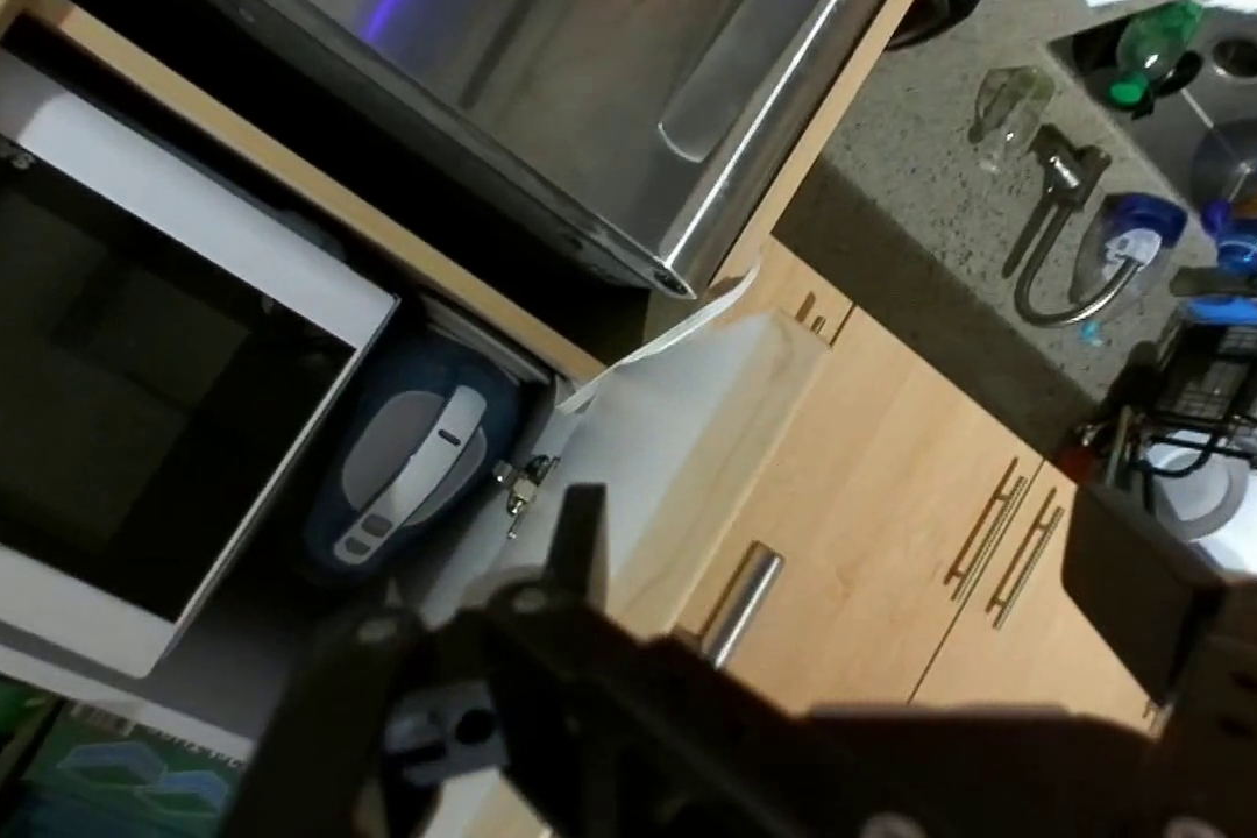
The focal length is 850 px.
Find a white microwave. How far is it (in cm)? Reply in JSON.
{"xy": [151, 329], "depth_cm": 50.4}
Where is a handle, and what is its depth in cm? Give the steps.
Location: (964, 577)
Edges: (952, 593), (1019, 476)
Apparent size = sqrt((1019 - 952)^2 + (593 - 476)^2) = 135 px
Real size ≈ 20.9 cm
Depth = focal length * real size / apparent size = 850 * 20.9 / 135 = 131.6 cm
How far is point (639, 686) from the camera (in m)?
0.090
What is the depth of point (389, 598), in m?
0.699
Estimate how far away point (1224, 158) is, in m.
1.664
